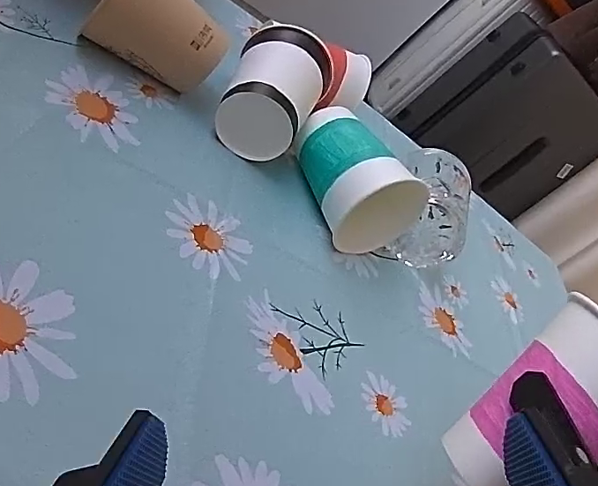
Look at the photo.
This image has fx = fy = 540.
(1) Give me the range from the camera to the surface at 534,155.
A. 543.9 centimeters
B. 1097.5 centimeters
C. 133.6 centimeters
D. 269.6 centimeters
Solution: C
(2) Quick one: depth of the surface at 141,191?
A. 28.8 centimeters
B. 18.6 centimeters
Solution: A
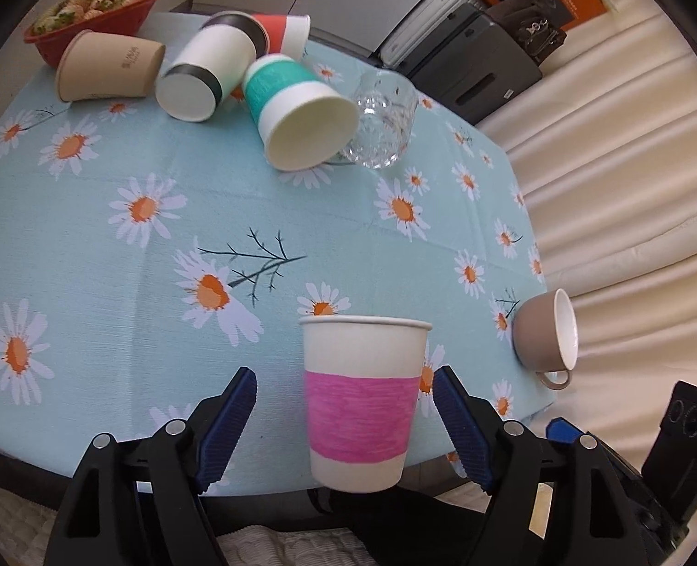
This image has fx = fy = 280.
(3) Give me the range from the camera to the surface at 168,194.
A. 15.8 centimeters
B. 34.3 centimeters
Solution: A
(4) Quick one: depth of the surface at 280,256?
A. 18.9 centimeters
B. 13.2 centimeters
Solution: A
